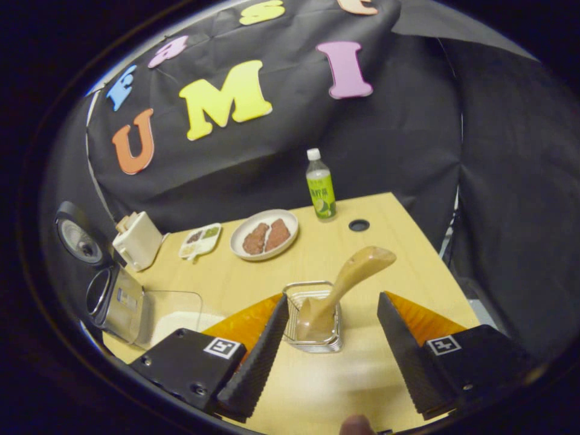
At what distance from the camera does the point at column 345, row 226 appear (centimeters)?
49.3
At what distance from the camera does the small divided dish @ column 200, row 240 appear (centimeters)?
62.0
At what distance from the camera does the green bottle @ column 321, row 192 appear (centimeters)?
47.9
